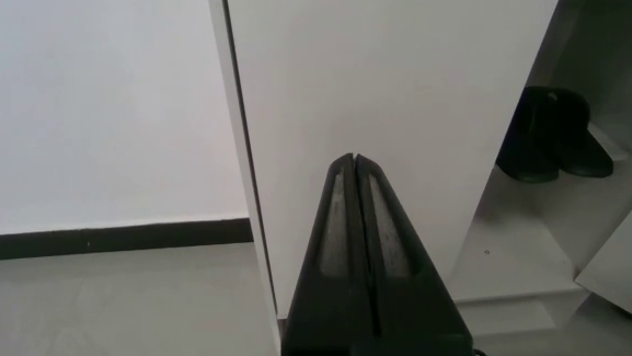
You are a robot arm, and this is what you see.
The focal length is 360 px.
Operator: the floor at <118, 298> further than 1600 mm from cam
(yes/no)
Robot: No
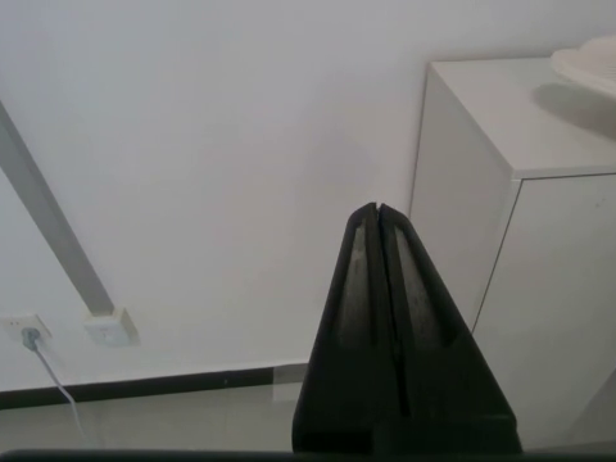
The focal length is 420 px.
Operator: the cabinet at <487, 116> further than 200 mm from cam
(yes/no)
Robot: Yes
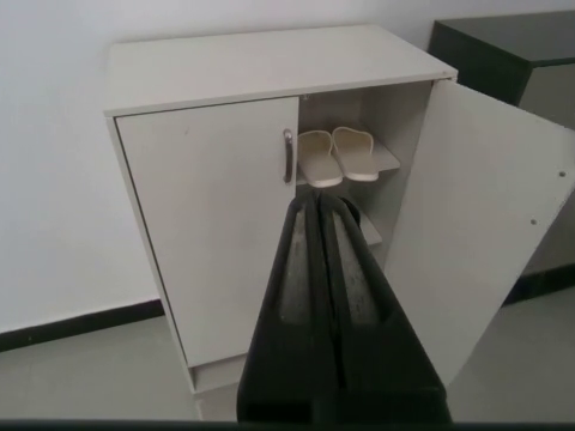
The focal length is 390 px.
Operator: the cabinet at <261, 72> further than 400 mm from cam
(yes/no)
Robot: Yes
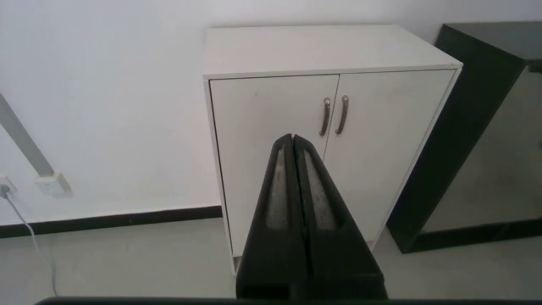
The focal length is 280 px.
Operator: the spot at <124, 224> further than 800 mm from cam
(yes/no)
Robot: Yes
